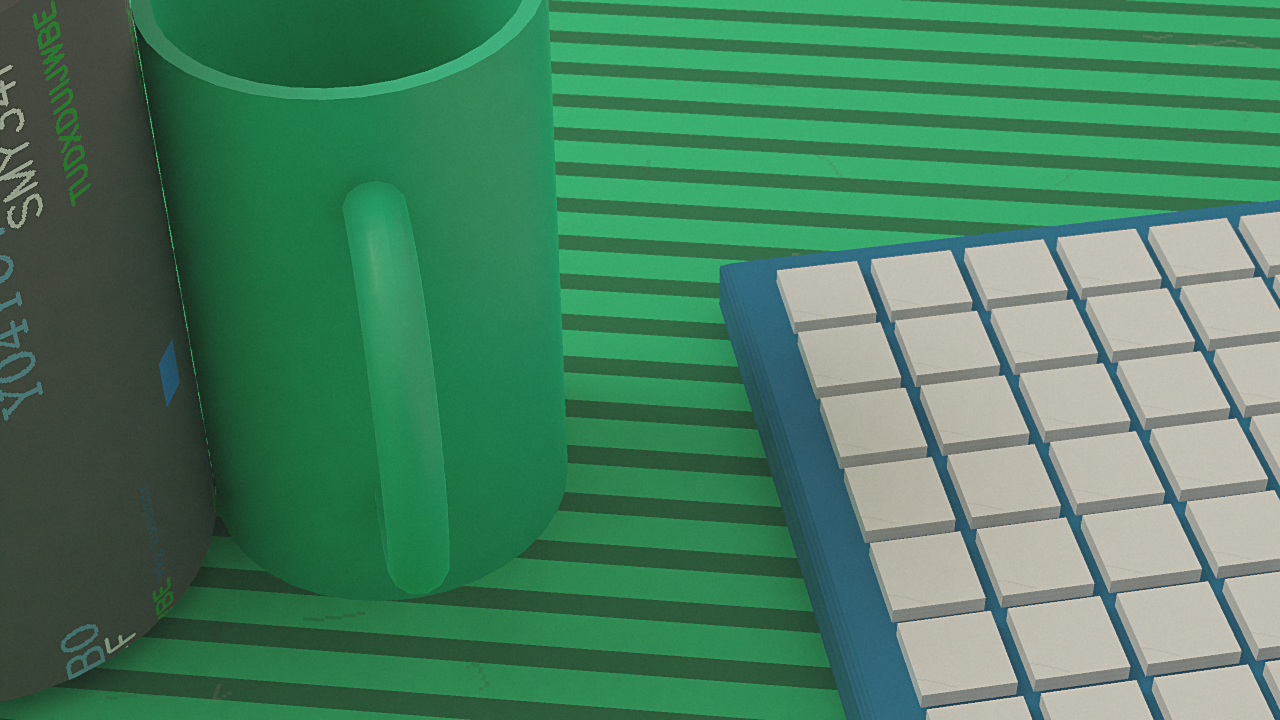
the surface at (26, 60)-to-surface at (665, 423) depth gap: 0.125 metres
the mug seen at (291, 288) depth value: 0.383 metres
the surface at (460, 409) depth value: 0.405 metres
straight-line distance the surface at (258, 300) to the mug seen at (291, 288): 0.008 metres
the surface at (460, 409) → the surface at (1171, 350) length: 0.140 metres
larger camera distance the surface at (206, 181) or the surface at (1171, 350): the surface at (1171, 350)
